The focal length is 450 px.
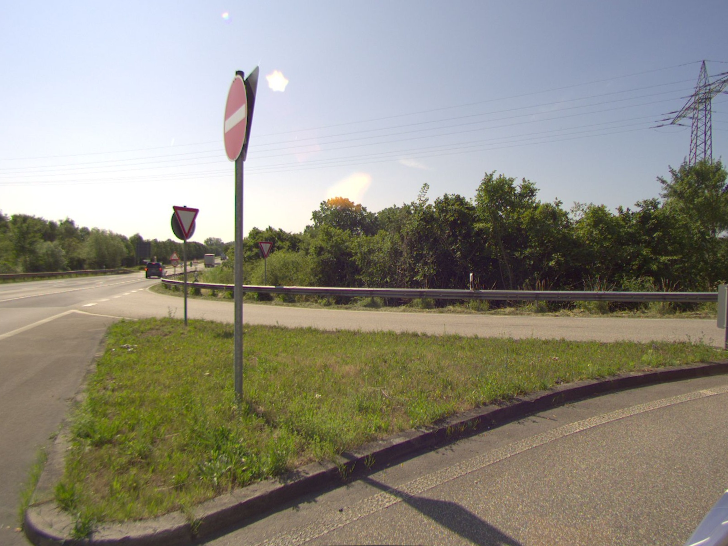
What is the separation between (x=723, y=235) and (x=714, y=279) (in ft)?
7.75

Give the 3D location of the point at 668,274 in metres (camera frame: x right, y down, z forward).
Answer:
(15.10, 0.06, 21.97)

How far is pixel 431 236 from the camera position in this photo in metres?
24.7

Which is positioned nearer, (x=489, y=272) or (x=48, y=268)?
(x=489, y=272)

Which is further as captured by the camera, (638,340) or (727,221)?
(727,221)

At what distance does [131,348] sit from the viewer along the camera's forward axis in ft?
24.7

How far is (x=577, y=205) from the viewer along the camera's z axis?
24.8m

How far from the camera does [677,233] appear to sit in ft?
74.2

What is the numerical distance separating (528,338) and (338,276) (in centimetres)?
2107

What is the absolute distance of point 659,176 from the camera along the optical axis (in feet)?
86.5

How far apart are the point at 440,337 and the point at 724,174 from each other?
24507 millimetres

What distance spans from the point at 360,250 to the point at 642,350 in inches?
706

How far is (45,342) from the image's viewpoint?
29.5ft

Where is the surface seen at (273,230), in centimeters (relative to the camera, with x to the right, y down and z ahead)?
(-1092, -498, 5503)

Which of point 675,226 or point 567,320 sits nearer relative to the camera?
point 567,320

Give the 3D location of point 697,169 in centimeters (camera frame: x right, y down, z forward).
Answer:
(1915, -575, 2530)

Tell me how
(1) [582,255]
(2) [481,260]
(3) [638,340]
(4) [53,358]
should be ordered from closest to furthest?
(4) [53,358], (3) [638,340], (1) [582,255], (2) [481,260]

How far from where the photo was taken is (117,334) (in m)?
8.99

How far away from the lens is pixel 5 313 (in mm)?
14547

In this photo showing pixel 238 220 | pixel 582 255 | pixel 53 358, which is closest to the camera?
pixel 238 220

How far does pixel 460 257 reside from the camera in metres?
22.6

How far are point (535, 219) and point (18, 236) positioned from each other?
56338mm

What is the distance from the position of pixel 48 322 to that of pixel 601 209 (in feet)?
72.2
